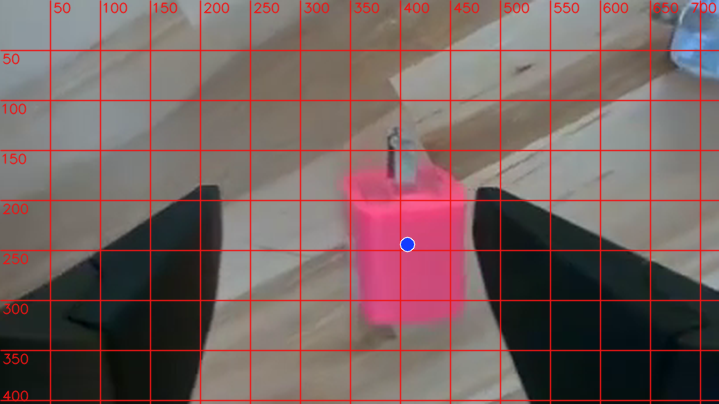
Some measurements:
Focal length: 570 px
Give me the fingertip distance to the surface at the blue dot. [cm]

Roughly 6.5 cm

